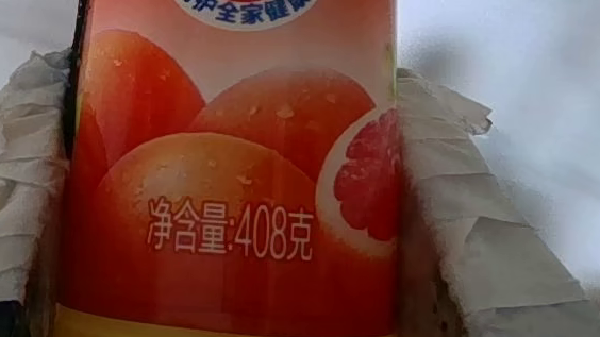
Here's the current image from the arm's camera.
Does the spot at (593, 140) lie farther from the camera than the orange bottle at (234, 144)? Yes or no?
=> Yes.
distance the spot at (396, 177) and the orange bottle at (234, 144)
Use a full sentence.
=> The distance of the spot at (396, 177) from the orange bottle at (234, 144) is about 2.8 cm.
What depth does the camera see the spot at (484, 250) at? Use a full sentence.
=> The distance from the camera to the spot at (484, 250) comes out to 10.5 cm.
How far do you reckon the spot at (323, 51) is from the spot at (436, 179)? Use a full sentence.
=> From the spot at (323, 51) to the spot at (436, 179) it is 2.8 cm.
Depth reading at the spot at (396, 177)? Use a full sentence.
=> From the viewpoint of this photo, the spot at (396, 177) is 11.4 cm away.
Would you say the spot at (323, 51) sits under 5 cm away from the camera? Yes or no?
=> No.
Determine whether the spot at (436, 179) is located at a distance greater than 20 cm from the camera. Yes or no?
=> No.
